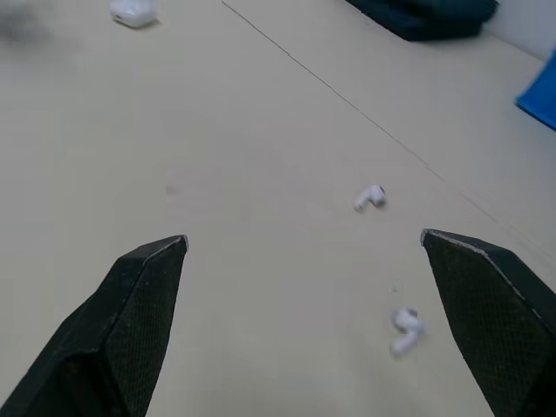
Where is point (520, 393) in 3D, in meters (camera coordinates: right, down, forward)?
(0.045, 0.034, 0.062)

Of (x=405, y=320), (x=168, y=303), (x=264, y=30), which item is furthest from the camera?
(x=264, y=30)

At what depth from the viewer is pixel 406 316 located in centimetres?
20.6

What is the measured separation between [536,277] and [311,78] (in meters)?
0.372

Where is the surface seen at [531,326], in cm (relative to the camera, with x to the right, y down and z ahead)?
(4.5, 2.1, 6.0)

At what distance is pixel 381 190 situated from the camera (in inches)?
11.23

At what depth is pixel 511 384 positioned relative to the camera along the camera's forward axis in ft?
0.213

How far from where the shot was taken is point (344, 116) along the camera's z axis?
0.358 metres

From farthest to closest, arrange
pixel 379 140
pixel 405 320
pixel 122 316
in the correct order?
pixel 379 140 > pixel 405 320 > pixel 122 316

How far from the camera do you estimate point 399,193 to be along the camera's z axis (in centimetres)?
29.3

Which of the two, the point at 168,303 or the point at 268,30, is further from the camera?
the point at 268,30

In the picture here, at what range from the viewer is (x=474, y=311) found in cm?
7.7

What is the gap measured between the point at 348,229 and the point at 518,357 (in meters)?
0.194

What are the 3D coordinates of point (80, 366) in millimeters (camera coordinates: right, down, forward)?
(-33, 26, 56)

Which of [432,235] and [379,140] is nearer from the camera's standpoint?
[432,235]

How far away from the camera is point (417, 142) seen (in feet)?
1.138

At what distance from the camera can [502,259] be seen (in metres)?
0.072

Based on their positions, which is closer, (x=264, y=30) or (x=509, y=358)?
(x=509, y=358)

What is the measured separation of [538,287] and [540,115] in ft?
1.481

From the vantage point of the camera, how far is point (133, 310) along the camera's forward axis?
0.217 feet

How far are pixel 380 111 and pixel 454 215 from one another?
5.75 inches

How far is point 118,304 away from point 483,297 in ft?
0.246
